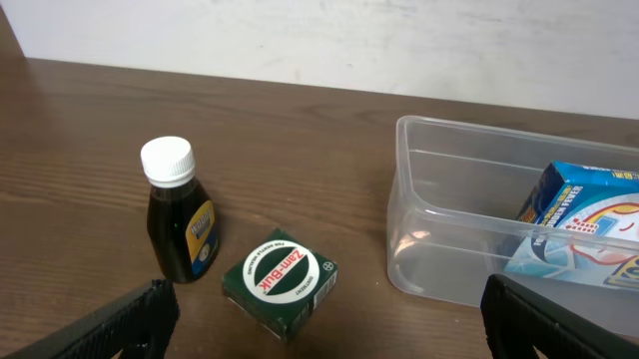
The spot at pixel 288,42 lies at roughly 54.0 cm from the camera.
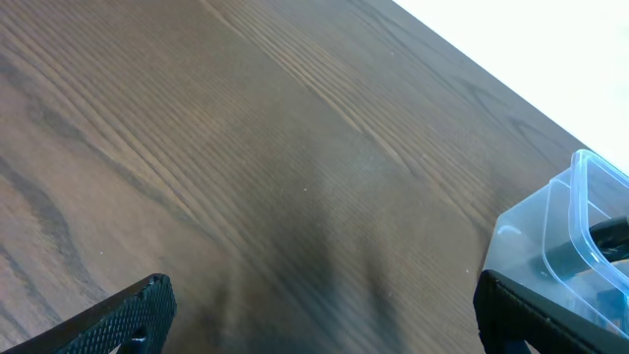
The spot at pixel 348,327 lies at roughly 21.0 cm from the camera.
